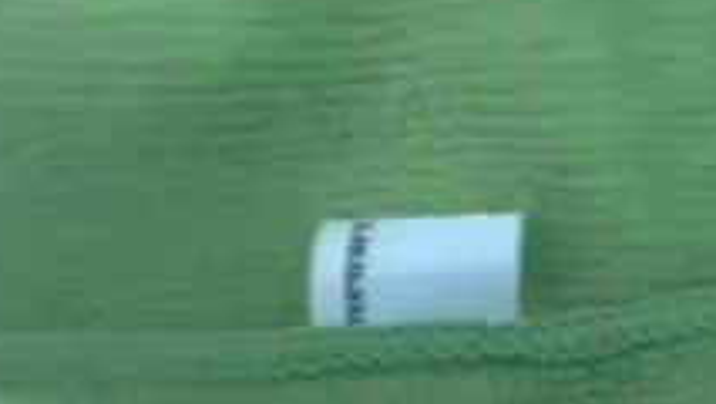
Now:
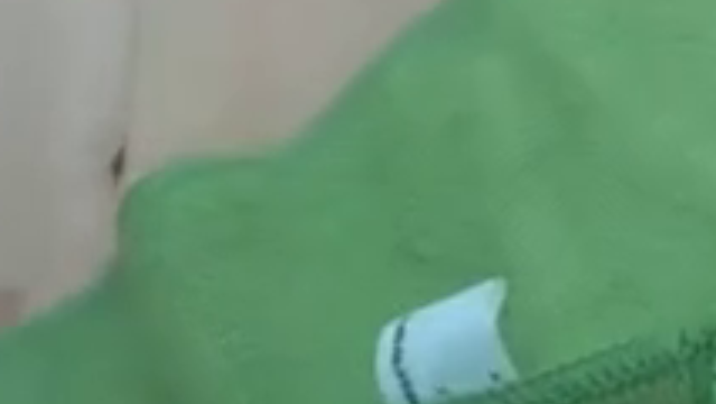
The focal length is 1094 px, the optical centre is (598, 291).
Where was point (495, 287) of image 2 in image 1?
moved
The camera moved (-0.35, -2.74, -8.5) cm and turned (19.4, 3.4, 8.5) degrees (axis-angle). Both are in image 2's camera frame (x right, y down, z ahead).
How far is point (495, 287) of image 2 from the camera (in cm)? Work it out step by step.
Match in image 1: it moved, so can't triangulate
Estimated depth: about 20.7 cm
